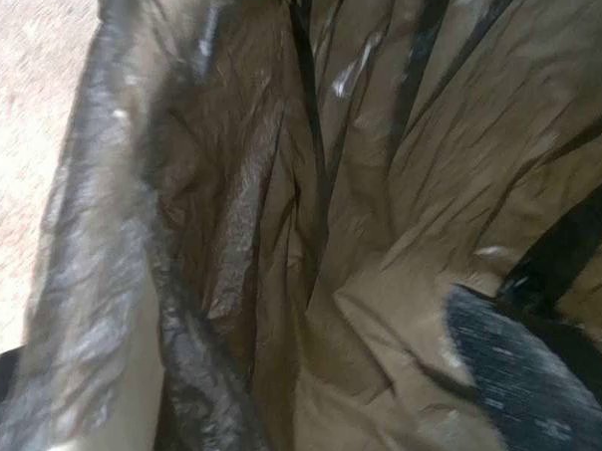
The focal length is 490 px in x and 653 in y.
pixel (28, 218) camera range (m) = 0.34
est. distance pixel (64, 101) to pixel (28, 218) (m) = 0.08
camera depth of pixel (34, 142) (m) = 0.36
est. distance pixel (27, 74) to pixel (20, 42) (m) = 0.03
pixel (64, 101) depth value (m) = 0.38
pixel (12, 112) camera distance (m) = 0.37
pixel (20, 42) depth (m) = 0.39
